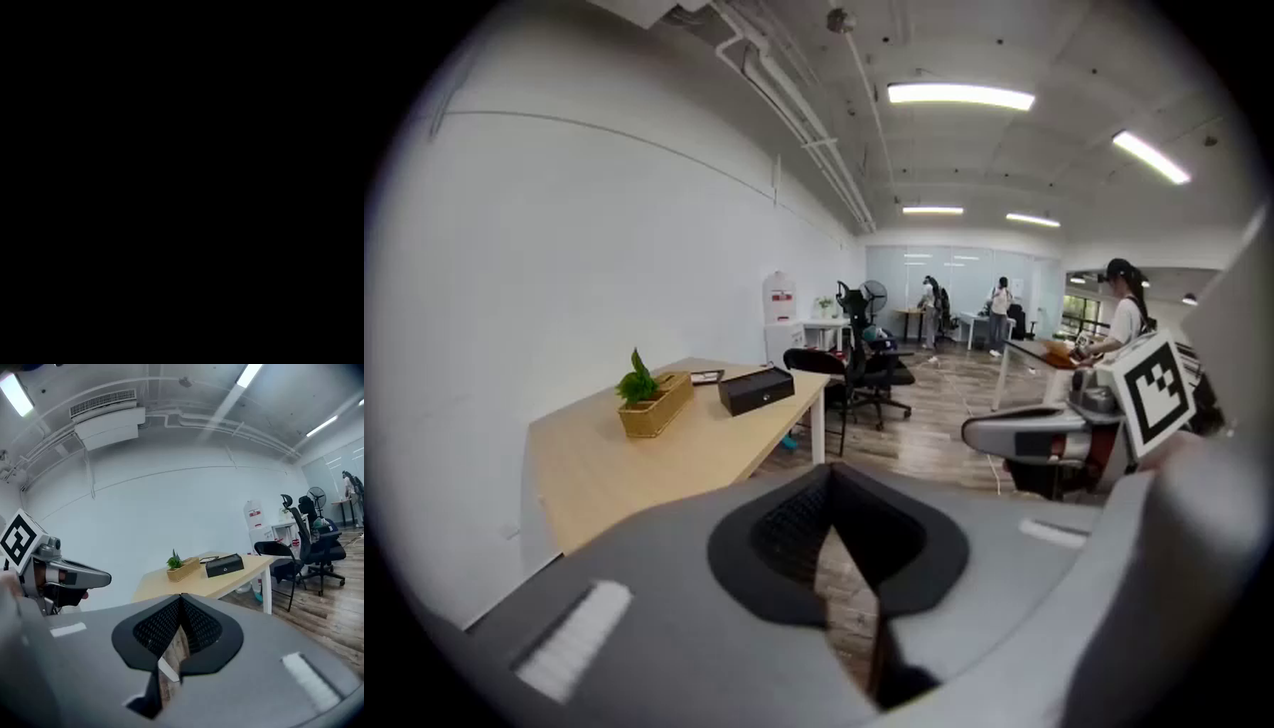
Question: Estimate how far from the lens the black box located at (757, 390) is.
1: 69 cm 2: 629 cm 3: 144 cm 4: 301 cm
Answer: 1

Question: When you look at this photo, can you tell me which of the two, the spot at (852, 423) or the spot at (989, 358), is positioned farther away from the camera that took it?
1: the spot at (852, 423) 2: the spot at (989, 358)
Answer: 2

Question: Quick check: how far is the spot at (864, 195) from the black box located at (757, 390)?
1: 323 cm 2: 452 cm
Answer: 2

Question: For this photo, is the spot at (968, 358) or the spot at (914, 302) closer to the camera?
1: the spot at (914, 302) 2: the spot at (968, 358)
Answer: 2

